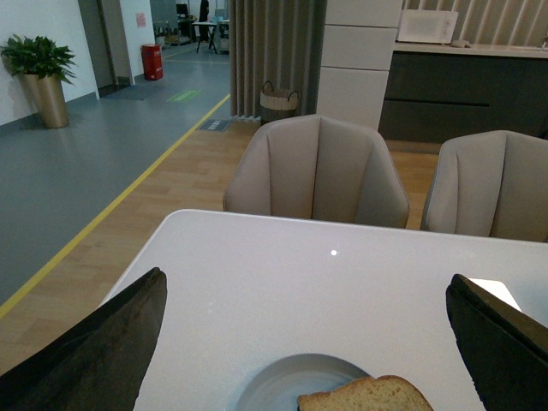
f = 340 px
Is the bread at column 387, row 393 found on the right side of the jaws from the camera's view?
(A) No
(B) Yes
B
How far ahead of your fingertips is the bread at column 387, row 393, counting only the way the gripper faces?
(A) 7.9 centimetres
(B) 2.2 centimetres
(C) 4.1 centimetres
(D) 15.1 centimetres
D
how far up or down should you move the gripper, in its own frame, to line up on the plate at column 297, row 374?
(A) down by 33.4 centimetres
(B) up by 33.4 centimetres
A
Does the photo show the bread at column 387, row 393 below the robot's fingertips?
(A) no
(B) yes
B
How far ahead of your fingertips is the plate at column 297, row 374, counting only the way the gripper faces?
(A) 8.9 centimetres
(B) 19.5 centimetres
B
